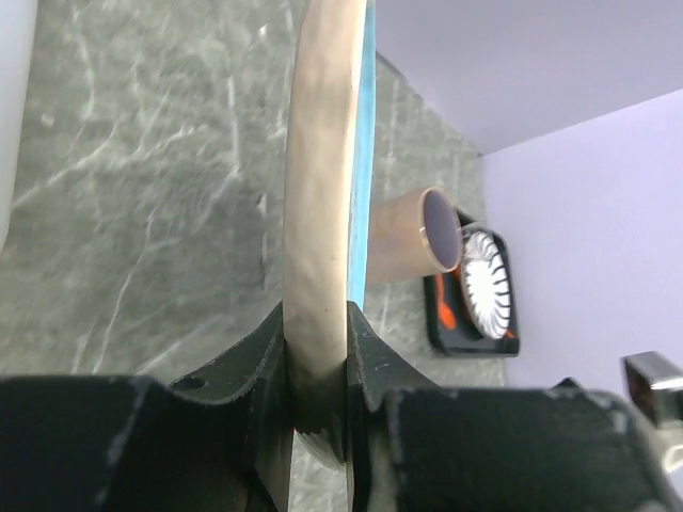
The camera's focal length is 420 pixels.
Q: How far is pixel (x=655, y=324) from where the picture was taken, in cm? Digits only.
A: 69.7
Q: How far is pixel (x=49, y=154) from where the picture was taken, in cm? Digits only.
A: 26.1
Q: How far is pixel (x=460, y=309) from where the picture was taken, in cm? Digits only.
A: 68.3
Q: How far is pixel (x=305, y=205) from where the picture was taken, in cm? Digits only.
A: 8.7
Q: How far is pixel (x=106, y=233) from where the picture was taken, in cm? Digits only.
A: 27.9
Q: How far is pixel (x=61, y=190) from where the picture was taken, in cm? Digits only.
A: 26.3
